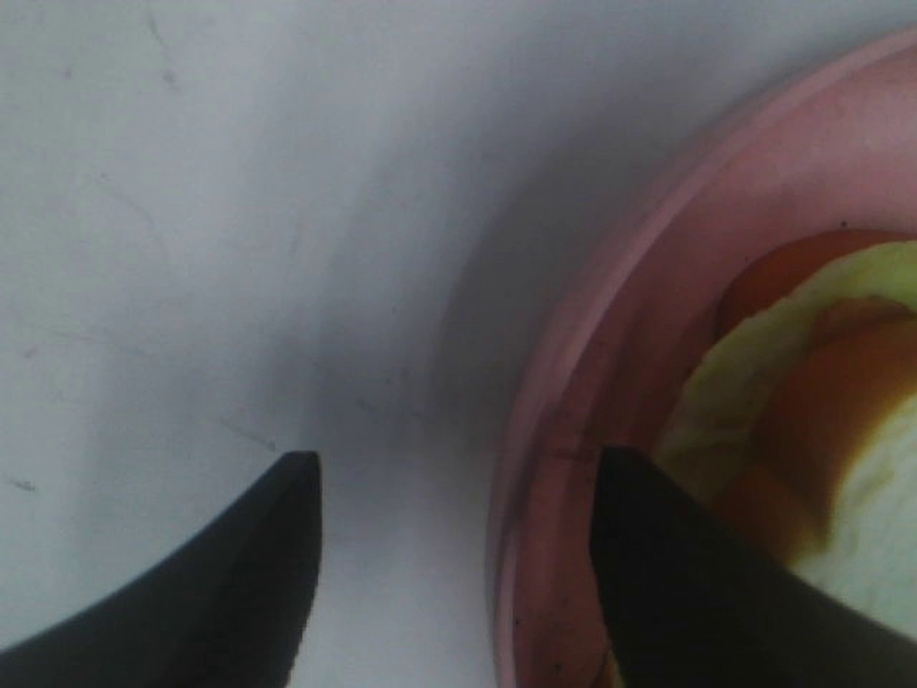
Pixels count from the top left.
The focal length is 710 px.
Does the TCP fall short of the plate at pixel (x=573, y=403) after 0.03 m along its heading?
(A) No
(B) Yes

A

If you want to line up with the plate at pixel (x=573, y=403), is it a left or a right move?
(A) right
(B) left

A

